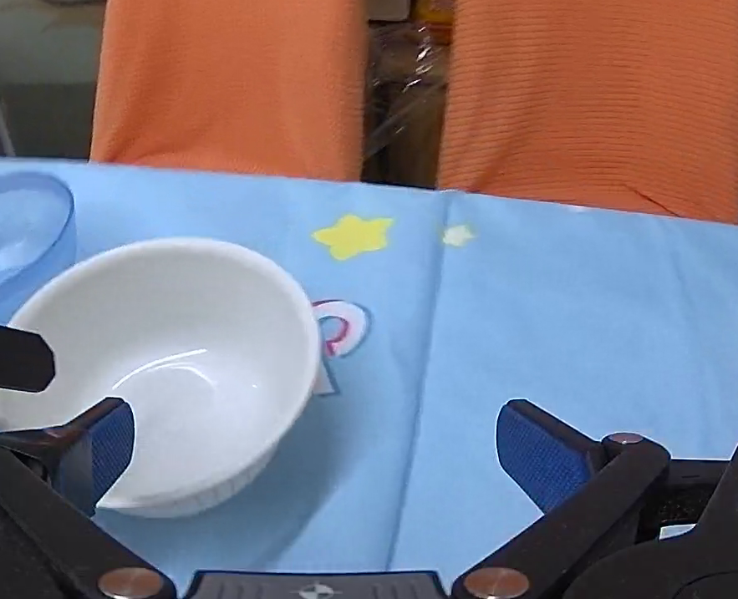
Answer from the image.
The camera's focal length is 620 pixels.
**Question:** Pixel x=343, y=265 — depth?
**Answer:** about 288 millimetres

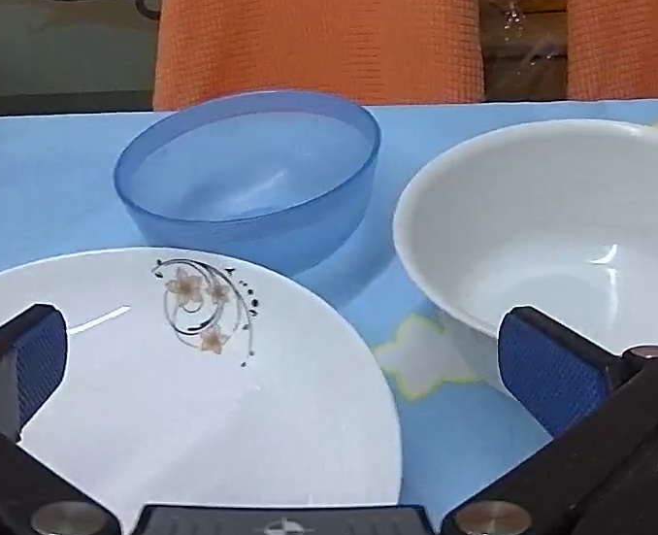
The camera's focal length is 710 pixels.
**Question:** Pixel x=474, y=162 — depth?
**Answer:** about 236 millimetres

